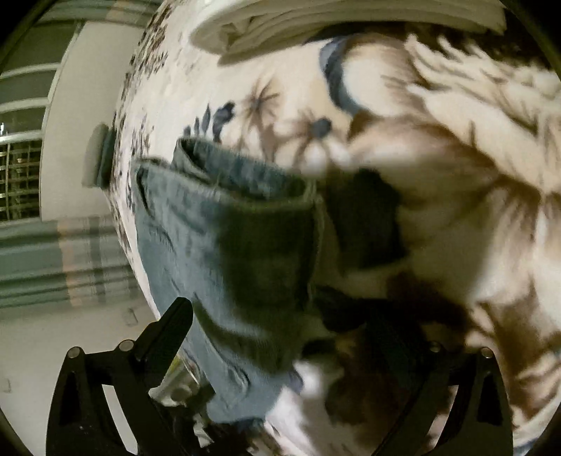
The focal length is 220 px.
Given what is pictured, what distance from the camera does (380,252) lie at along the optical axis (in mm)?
90

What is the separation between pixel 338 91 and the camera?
8.9 centimetres

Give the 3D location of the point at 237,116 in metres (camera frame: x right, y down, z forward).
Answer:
(-0.030, -0.087, 0.140)

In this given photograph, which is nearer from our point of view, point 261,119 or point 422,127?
point 422,127

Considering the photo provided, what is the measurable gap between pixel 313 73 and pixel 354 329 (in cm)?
14.4

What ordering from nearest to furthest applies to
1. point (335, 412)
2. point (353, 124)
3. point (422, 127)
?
point (422, 127) → point (353, 124) → point (335, 412)

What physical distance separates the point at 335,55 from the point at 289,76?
33mm

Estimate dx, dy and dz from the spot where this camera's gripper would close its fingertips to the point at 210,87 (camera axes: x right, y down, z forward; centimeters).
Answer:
(-6.4, -17.5, 3.2)

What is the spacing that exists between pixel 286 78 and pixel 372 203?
0.302ft

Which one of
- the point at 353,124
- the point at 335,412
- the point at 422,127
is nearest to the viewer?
the point at 422,127

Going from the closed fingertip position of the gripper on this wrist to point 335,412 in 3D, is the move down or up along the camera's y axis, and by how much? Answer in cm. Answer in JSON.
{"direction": "down", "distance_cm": 9.1}

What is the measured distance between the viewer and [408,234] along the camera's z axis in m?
0.080

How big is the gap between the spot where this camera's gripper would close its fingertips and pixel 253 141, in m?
0.099

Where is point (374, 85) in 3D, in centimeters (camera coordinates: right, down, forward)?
(4.5, -7.0, 7.6)

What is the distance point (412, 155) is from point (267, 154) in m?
0.083

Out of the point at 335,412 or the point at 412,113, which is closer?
the point at 412,113

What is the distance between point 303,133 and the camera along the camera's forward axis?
0.351ft

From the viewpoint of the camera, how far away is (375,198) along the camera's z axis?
0.088 metres

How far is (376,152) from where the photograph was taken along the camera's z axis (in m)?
0.083

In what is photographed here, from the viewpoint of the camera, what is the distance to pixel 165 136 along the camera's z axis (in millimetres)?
238

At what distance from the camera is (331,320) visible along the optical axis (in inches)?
4.42

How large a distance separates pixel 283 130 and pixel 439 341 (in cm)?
13.9

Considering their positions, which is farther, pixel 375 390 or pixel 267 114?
pixel 267 114

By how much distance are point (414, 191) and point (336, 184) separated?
3.8cm

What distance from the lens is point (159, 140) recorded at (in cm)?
25.5

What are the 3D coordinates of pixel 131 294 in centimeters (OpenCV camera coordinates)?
(-127.9, 51.3, 152.1)

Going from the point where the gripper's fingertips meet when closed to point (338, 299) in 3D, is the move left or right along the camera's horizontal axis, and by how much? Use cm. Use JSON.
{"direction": "right", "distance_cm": 3.1}
